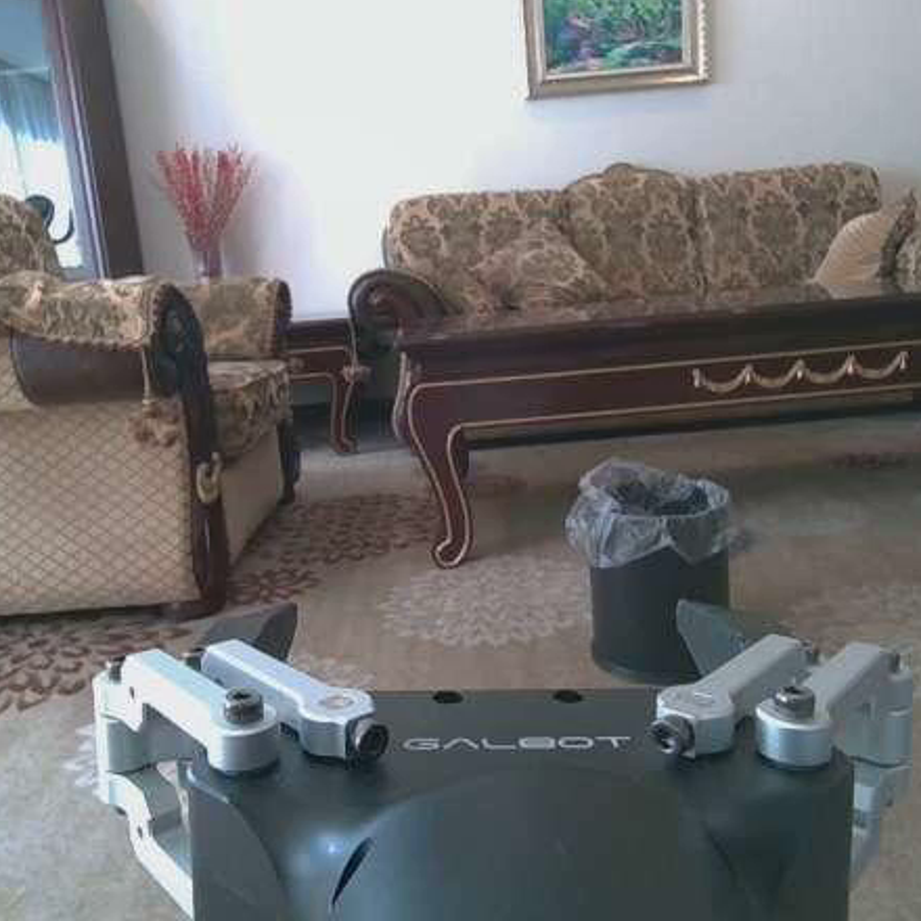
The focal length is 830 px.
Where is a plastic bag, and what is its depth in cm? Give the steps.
Location: (618, 511)
Edges: (570, 512), (729, 512)
Size in pixels = 729 - 570 = 159 px
Real size ≈ 23.9 cm
Distance = focal length × real size / size in pixels = 830 × 23.9 / 159 = 124.8 cm
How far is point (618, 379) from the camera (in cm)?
175.5
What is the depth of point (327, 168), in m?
3.70
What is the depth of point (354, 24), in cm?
357.9
